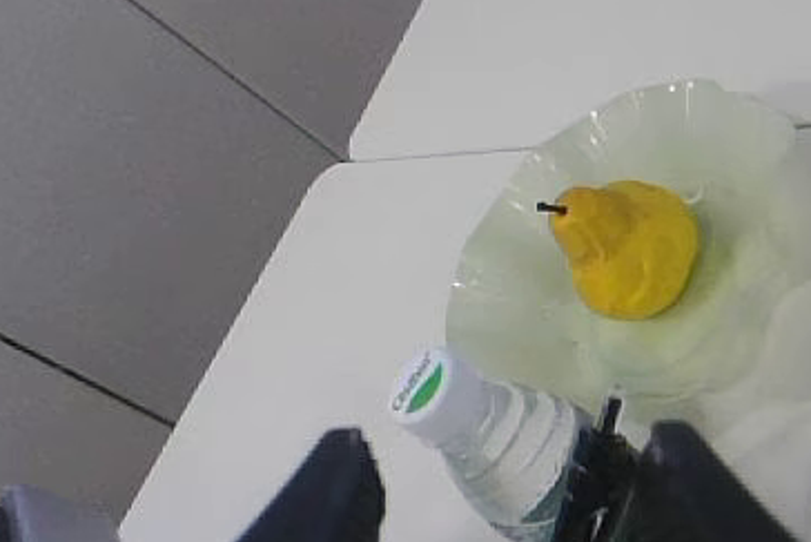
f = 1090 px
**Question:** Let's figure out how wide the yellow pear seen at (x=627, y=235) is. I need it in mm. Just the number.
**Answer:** 70

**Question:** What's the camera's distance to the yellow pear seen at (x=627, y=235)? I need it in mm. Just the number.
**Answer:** 552

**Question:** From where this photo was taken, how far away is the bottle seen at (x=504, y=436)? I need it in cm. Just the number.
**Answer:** 40

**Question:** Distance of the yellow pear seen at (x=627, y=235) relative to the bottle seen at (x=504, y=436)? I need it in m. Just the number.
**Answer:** 0.18

